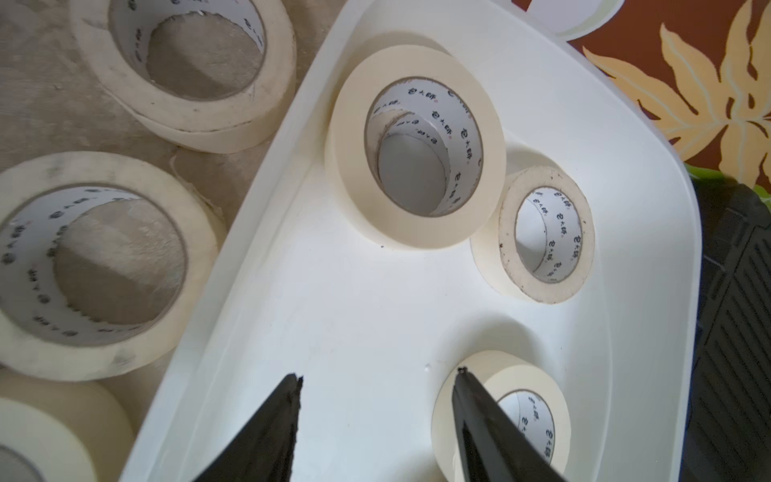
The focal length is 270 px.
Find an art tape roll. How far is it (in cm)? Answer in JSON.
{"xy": [410, 94], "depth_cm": 17.9}
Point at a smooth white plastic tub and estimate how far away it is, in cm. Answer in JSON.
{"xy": [325, 307], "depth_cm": 20.8}
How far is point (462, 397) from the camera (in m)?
0.090
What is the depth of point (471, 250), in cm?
25.4
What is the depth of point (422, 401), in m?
0.230
